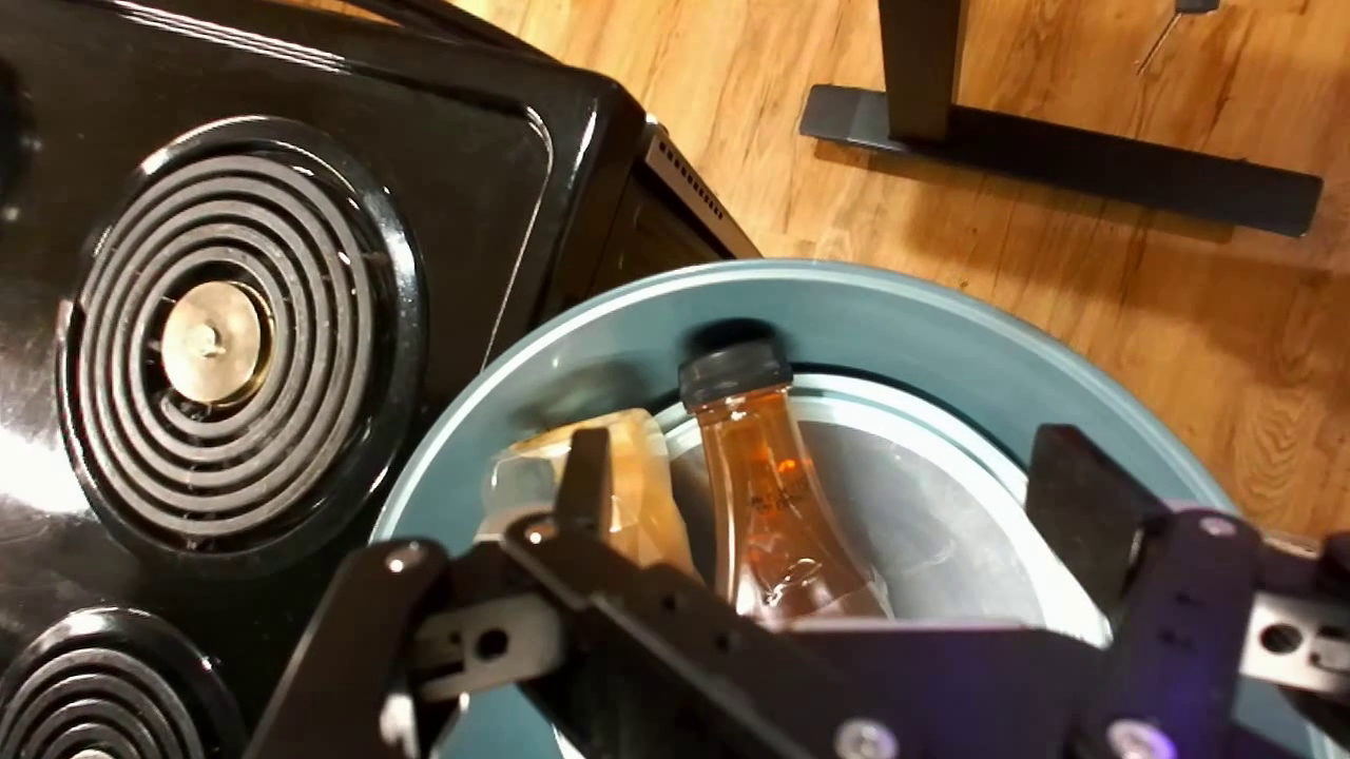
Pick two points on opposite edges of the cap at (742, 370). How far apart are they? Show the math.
Actual size ≈ 3.9 cm
Edge pixels: (680, 388), (785, 358)
Size in pixels = √((785 − 680)² + (388 − 358)²) = 109 px
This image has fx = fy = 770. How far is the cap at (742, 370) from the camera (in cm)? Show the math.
Distance = focal length × actual size / size in pixels = 770 × 3.9 / 109 = 27.6 cm
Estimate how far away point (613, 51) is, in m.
1.321
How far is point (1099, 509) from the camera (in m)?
0.134
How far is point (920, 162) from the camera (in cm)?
116.3
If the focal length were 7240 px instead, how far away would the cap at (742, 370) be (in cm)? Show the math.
Distance = focal length × actual size / size in pixels = 7240 × 3.9 / 109 = 259.0 cm
